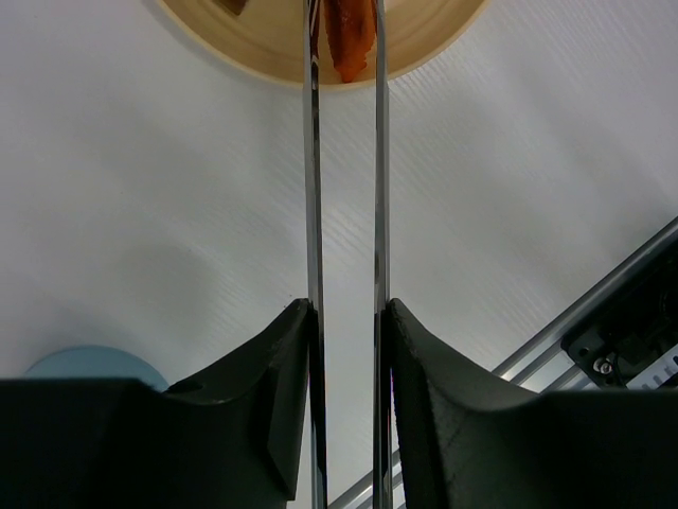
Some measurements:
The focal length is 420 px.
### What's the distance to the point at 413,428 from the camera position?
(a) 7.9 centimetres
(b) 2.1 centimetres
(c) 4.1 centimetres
(a)

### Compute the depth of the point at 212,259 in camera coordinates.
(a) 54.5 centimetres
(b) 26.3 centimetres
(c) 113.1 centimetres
(b)

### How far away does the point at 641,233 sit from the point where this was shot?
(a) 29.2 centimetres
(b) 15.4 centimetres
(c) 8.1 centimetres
(a)

